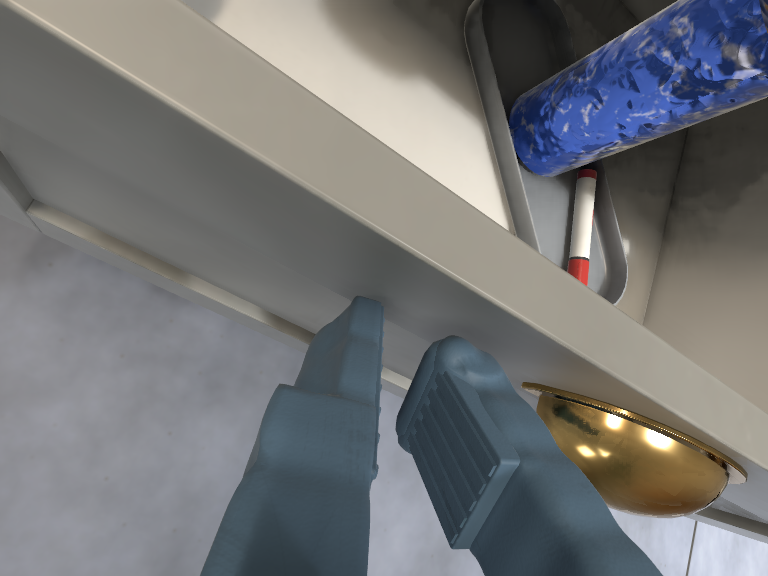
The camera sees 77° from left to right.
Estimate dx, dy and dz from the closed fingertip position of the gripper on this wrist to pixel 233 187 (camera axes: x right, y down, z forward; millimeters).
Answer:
(-28, -40, -47)

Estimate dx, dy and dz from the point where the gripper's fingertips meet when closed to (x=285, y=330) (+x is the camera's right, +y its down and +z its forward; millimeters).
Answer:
(-56, 7, 147)

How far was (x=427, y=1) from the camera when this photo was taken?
1.324 feet

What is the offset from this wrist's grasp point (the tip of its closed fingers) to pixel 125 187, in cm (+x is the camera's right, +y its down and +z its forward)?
(-8.2, -5.2, 1.2)

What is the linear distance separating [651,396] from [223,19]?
1.096ft

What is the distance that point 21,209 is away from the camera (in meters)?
0.24

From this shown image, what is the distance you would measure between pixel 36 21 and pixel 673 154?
62.6 cm

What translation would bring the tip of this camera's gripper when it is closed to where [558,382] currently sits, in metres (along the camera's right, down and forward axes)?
(0.059, 0.011, 0.002)

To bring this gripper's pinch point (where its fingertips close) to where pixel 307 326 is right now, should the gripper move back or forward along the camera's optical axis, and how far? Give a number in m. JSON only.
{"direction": "forward", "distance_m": 0.140}

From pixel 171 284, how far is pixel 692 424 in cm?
26.2

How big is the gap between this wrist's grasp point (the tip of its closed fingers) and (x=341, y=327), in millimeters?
24

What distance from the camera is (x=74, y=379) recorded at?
1.380ft

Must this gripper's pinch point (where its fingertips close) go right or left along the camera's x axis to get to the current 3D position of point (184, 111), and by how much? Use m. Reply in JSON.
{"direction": "left", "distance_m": 0.029}

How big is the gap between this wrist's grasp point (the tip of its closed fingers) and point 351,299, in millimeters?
17

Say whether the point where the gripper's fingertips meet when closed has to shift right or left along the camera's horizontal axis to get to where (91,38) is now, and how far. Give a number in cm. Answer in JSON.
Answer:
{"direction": "left", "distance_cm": 4.1}

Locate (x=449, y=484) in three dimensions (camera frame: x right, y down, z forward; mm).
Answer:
(15, 46, 113)

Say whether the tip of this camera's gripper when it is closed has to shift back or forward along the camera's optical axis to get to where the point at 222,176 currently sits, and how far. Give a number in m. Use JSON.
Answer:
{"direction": "back", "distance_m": 0.051}

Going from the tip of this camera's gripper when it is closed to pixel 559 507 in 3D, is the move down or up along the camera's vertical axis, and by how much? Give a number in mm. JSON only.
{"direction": "down", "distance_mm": 23}

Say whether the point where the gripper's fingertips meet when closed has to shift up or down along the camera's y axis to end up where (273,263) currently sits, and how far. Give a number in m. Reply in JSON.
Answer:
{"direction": "up", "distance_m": 0.028}

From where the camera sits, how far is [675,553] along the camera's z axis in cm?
78.5
